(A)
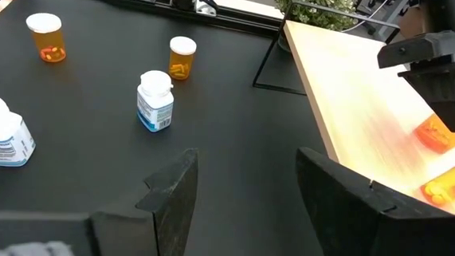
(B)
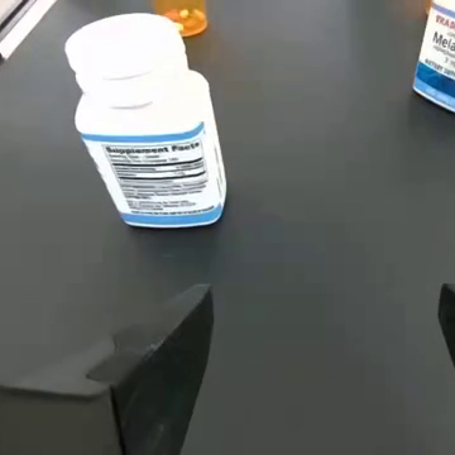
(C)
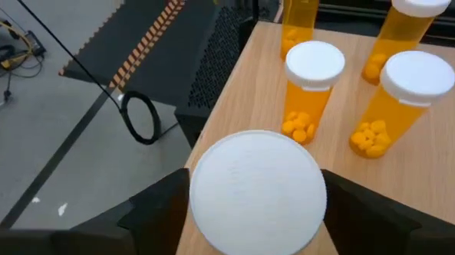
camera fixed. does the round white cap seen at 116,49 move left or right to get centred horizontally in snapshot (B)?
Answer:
Right
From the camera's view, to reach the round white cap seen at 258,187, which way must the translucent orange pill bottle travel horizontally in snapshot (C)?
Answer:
Left
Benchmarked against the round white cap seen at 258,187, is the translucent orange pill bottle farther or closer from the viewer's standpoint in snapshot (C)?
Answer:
Farther
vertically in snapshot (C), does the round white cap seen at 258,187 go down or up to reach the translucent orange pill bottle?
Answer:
Up
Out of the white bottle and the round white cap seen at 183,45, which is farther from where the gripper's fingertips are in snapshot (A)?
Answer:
The round white cap
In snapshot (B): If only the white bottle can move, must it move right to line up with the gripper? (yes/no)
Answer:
Yes
